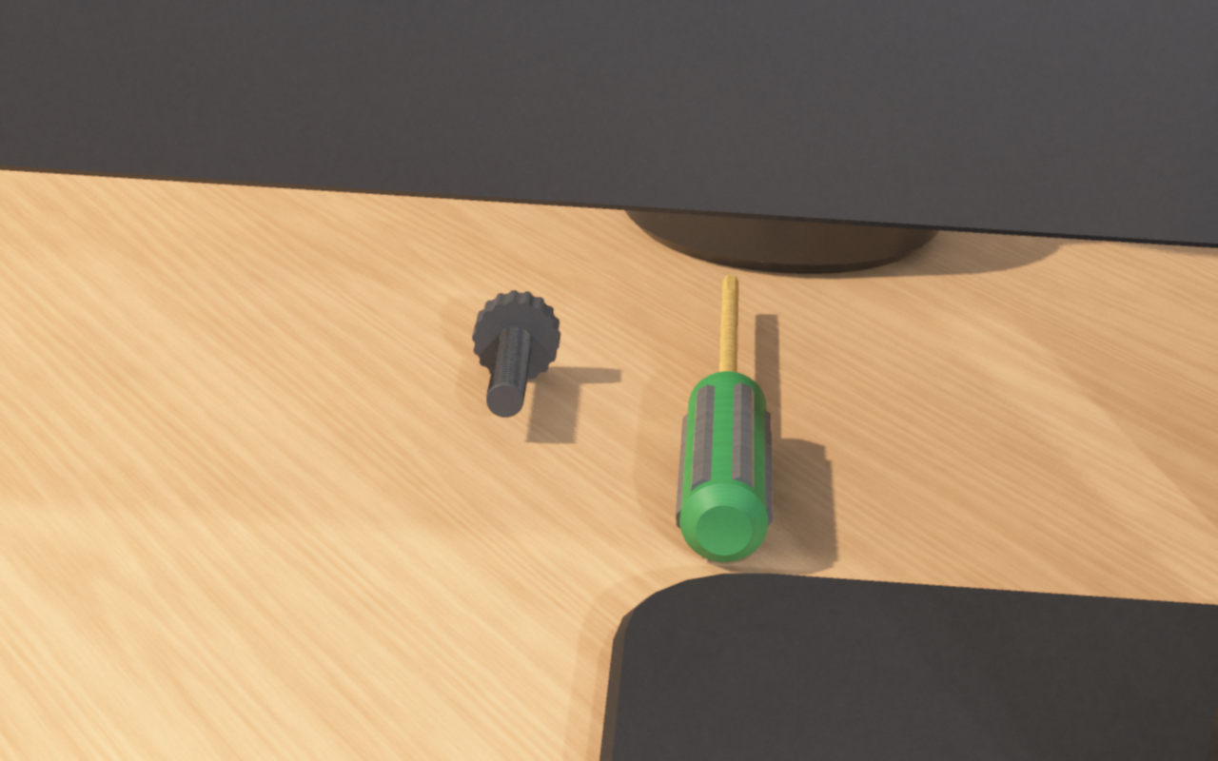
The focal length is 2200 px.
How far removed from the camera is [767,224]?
0.55 metres

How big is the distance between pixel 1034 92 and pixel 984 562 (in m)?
0.17

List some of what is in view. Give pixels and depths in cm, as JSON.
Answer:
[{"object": "screwdriver", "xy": [725, 455], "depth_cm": 41.6}]

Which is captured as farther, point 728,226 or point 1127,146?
point 728,226

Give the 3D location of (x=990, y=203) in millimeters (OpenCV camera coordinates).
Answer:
(46, -22, 269)

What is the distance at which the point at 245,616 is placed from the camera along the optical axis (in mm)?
386

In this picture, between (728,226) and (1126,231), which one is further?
(728,226)

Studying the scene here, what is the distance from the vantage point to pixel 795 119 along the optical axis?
26.6cm

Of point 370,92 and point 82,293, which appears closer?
point 370,92

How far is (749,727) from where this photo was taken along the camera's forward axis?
13.48 inches

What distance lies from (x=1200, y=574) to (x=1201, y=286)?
161mm

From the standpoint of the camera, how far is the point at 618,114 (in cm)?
26.7

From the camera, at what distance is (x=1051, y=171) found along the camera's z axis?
267mm

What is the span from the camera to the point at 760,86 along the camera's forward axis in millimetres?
264

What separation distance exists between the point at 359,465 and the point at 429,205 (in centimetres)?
16.0

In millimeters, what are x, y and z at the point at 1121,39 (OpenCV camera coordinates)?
(60, -40, 260)

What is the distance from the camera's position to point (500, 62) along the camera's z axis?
265 mm

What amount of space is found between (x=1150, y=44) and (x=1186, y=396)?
0.25m
